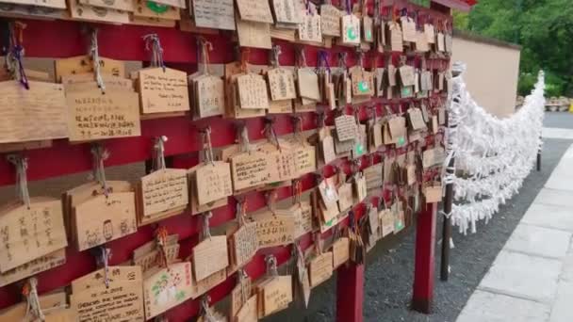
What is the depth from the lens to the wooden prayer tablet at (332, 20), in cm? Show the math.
Edge pixels: (330, 4), (330, 36)
True size across the line of sight ~ 10.5 cm
Size in the image = 36 - 4 = 32 px
Focal length ~ 490 px
Depth = focal length * true size / size in the image = 490 * 10.5 / 32 = 160.8 cm
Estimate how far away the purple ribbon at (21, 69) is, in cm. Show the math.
Edge pixels: (18, 44), (25, 89)
True size across the line of sight ~ 7.3 cm
Size in the image = sqrt((25 - 18)**2 + (89 - 44)**2) = 46 px
Depth = focal length * true size / size in the image = 490 * 7.3 / 46 = 77.8 cm
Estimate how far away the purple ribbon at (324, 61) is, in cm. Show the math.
Edge pixels: (321, 50), (321, 71)
True size across the line of sight ~ 7.3 cm
Size in the image = 71 - 50 = 21 px
Depth = focal length * true size / size in the image = 490 * 7.3 / 21 = 170.3 cm
